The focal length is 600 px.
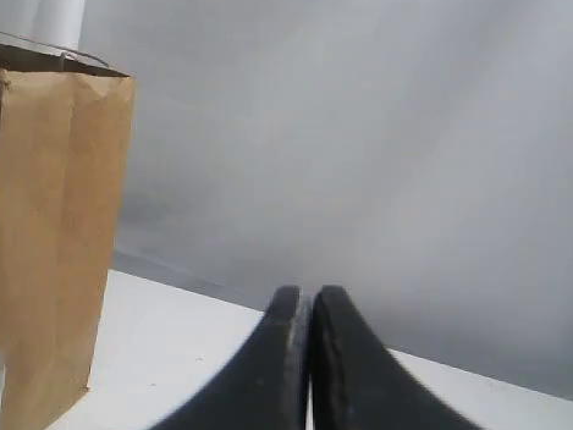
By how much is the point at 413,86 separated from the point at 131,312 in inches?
17.28

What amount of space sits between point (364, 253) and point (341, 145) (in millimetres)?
153

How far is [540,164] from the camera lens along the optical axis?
0.74 metres

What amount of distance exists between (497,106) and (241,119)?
13.36 inches

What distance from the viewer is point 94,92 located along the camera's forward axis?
408 millimetres

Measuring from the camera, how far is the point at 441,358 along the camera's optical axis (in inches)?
32.93

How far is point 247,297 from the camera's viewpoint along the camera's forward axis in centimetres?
89.7

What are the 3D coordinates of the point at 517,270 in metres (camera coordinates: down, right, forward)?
(0.072, 0.300, 0.782)

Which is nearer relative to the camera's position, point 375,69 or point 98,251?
point 98,251

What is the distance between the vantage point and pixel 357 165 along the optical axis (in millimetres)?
806

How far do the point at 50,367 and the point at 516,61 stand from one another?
605mm

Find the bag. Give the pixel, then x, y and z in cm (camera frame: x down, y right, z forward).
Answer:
(23, 242), at (1.7, -16.3, 38.3)

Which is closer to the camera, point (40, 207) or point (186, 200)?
point (40, 207)

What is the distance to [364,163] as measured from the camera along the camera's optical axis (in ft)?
2.63

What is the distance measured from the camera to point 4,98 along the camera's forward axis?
13.05 inches

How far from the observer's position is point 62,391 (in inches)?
18.84

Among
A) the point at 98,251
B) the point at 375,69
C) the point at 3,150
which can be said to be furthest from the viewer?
the point at 375,69

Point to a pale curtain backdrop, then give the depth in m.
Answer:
[401, 106], 0.772 m

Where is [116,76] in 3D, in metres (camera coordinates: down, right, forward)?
(-0.102, -0.125, 0.445)
